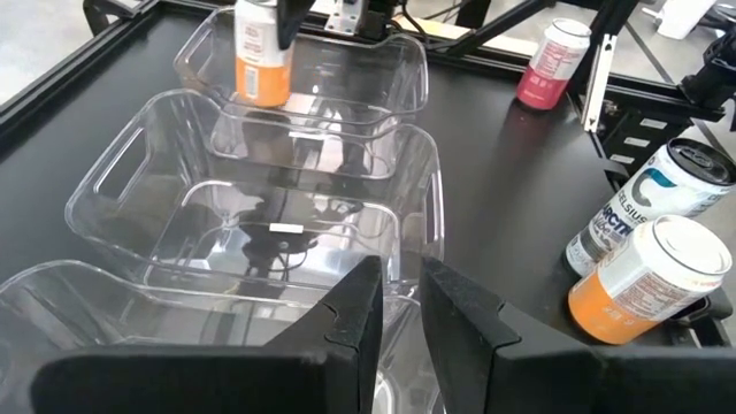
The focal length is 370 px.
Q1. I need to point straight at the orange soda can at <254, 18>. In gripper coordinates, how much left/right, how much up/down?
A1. Left 131 mm / up 111 mm

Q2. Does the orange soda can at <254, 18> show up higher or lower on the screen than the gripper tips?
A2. Higher

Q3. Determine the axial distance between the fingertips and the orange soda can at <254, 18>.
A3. 328 mm

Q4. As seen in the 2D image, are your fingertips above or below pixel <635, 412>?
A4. Above

